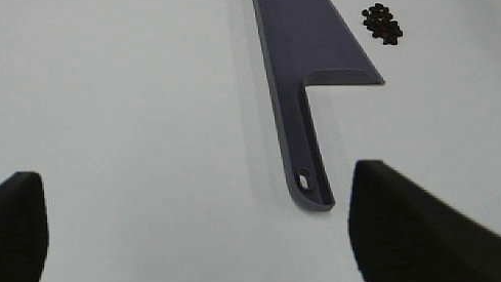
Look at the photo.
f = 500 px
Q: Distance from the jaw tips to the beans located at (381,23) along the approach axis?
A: 37.8 cm.
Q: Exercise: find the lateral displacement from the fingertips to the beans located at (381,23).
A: 19.1 cm right.
